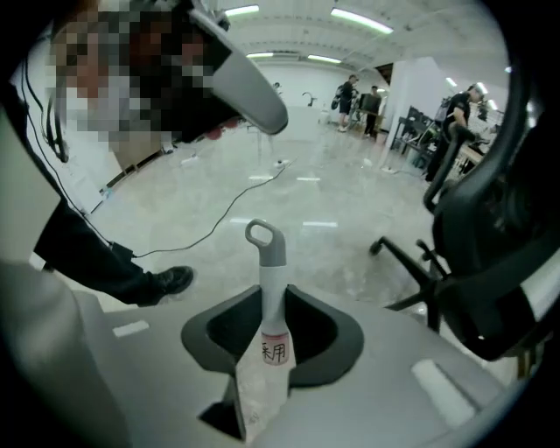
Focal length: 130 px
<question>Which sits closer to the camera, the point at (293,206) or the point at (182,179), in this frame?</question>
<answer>point at (293,206)</answer>
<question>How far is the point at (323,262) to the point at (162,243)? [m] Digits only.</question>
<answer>0.889</answer>
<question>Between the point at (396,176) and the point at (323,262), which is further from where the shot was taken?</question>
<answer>point at (396,176)</answer>
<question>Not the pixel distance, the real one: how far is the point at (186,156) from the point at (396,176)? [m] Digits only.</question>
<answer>3.033</answer>
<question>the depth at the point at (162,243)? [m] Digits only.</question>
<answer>0.622</answer>
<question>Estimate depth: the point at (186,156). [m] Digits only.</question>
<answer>1.695</answer>
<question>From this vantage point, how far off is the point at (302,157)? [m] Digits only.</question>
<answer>1.521</answer>
